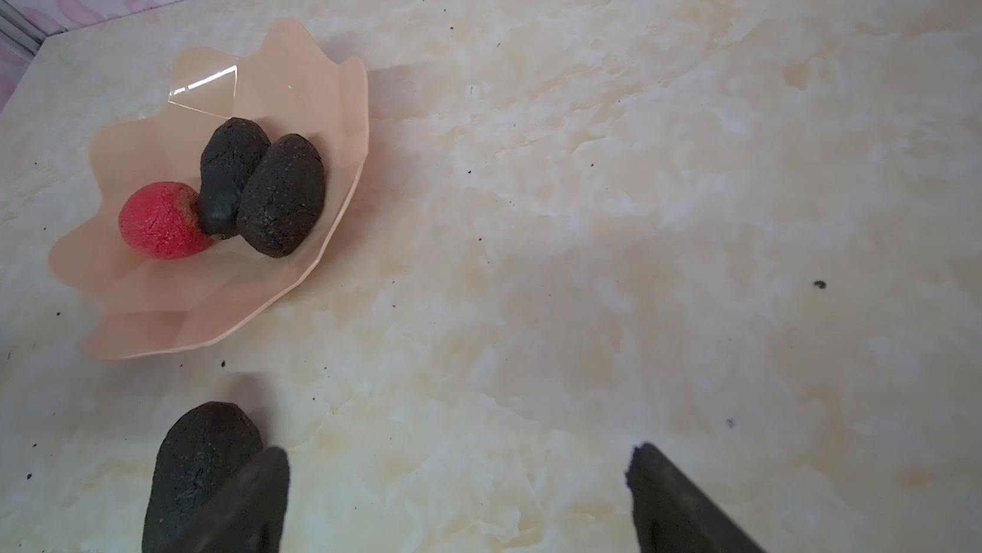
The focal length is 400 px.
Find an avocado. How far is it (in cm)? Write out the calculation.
Pixel: (283, 197)
Endpoints: (252, 246), (316, 149)
Apparent span = √((316 − 252)² + (246 − 149)²) = 116 px
Actual span ≈ 7.9 cm
Depth = focal length × actual span ÷ apparent span = 400 × 7.9 ÷ 116 = 27.2 cm
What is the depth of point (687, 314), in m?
0.224
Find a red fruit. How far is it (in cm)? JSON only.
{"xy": [160, 231], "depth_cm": 28.0}
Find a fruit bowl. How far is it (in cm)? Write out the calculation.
Pixel: (172, 305)
Endpoints: (97, 304), (356, 58)
Apparent span = √((356 − 97)² + (304 − 58)²) = 357 px
Actual span ≈ 24.0 cm
Depth = focal length × actual span ÷ apparent span = 400 × 24.0 ÷ 357 = 26.9 cm
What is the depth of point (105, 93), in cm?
47.4
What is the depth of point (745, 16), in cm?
28.9
